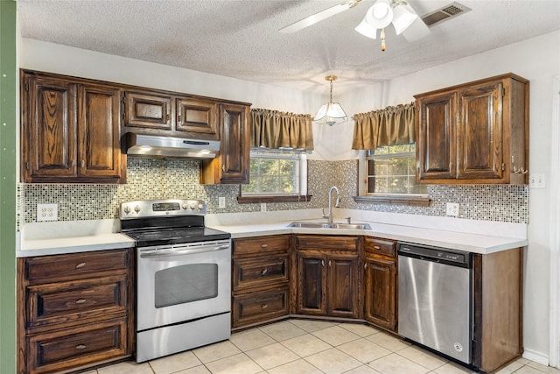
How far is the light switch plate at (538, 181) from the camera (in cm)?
276.8
